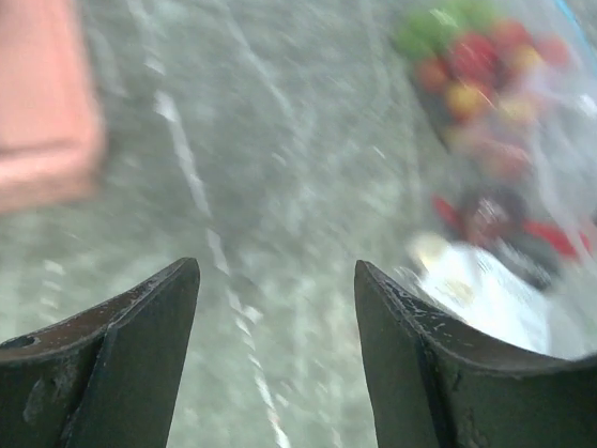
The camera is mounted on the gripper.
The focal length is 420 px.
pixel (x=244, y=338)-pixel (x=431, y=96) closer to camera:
Pixel (x=244, y=338).
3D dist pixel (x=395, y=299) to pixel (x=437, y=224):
27.3 cm.
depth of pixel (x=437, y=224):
36.5 cm.
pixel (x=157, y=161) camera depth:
29.4 cm.
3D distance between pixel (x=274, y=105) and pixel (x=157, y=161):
10.7 cm.
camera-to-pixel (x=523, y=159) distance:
34.3 cm.
